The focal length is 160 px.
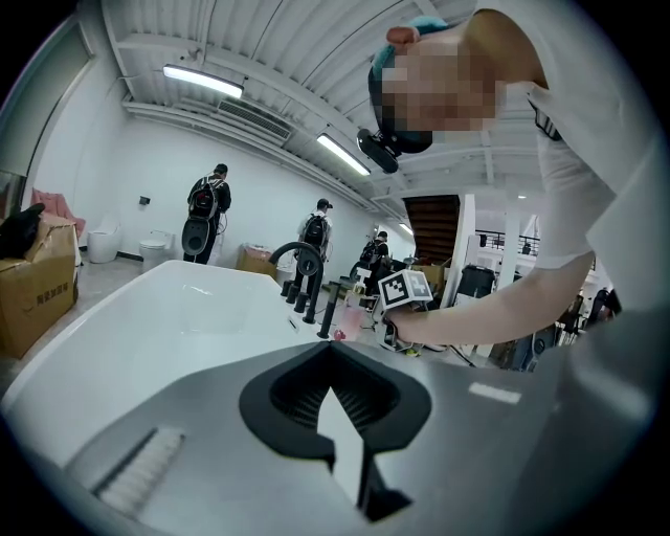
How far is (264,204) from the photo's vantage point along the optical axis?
3.009 meters

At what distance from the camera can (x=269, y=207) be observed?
3085 mm

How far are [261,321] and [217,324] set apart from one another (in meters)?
0.383

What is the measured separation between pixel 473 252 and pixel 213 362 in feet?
15.842

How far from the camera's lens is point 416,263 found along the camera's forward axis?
9.719 ft

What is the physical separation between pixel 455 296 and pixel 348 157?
335.2 cm

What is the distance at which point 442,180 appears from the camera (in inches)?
99.67

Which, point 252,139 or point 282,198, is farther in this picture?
point 282,198

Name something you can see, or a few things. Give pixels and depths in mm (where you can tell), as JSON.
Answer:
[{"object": "tub wall", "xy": [190, 303], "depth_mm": 839}, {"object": "brown cardboard box", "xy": [36, 293]}, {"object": "tap", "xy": [317, 276]}]

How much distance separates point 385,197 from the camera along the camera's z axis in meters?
3.646

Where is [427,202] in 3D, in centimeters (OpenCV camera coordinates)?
(229.9, -150.0, 332.3)

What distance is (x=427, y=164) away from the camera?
2408mm

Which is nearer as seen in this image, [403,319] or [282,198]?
[403,319]

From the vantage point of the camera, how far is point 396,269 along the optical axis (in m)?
3.528

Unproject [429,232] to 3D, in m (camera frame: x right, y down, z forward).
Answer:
(2.693, -0.879, 3.914)

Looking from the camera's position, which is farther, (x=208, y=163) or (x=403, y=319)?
(x=208, y=163)

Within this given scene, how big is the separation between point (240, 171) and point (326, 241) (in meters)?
2.249

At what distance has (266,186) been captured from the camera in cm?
294.7
